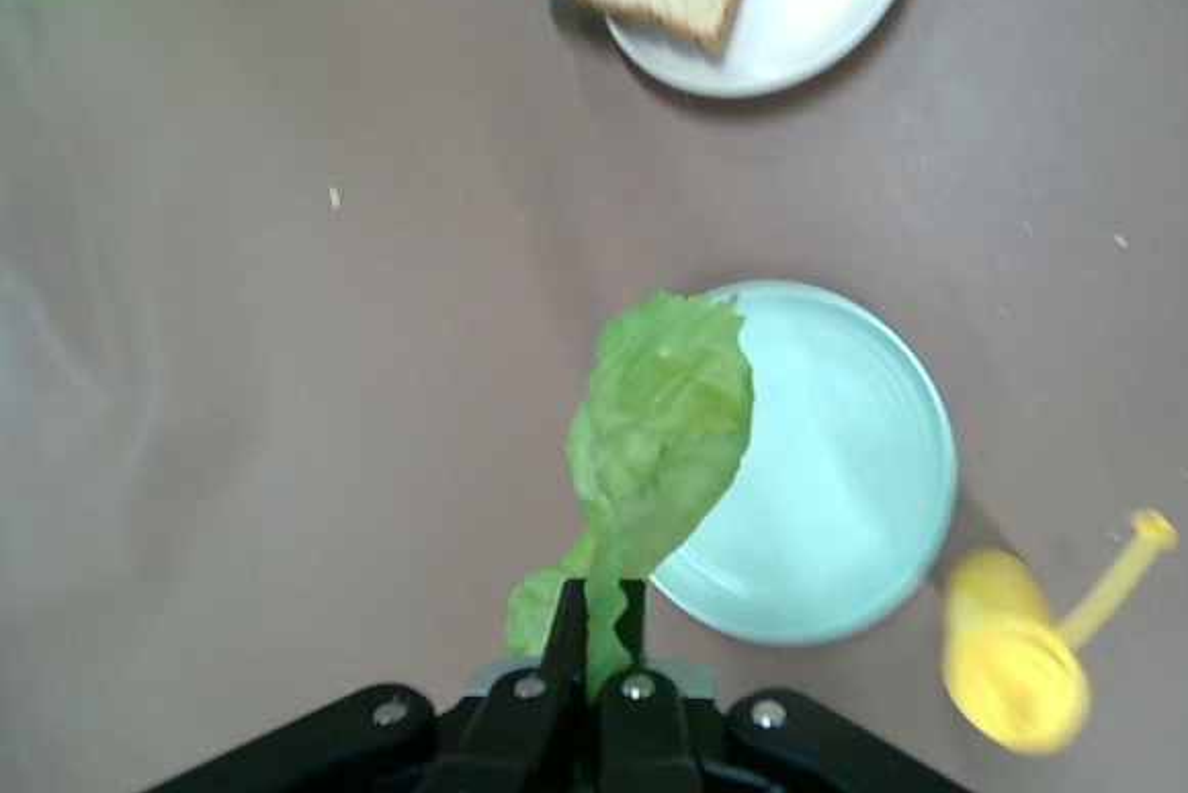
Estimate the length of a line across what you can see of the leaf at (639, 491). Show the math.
Real size ≈ 7.1 cm
Edges: (588, 643), (706, 295)
Apparent size = sqrt((706 - 588)^2 + (643 - 295)^2) = 367 px
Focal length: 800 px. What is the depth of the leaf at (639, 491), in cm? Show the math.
Distance = focal length * real size / apparent size = 800 * 7.1 / 367 = 15.5 cm
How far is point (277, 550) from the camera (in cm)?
58.2
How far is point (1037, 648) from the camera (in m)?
0.297
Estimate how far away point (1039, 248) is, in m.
0.429
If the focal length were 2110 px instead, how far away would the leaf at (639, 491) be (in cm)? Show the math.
Distance = focal length * real size / apparent size = 2110 * 7.1 / 367 = 40.8 cm
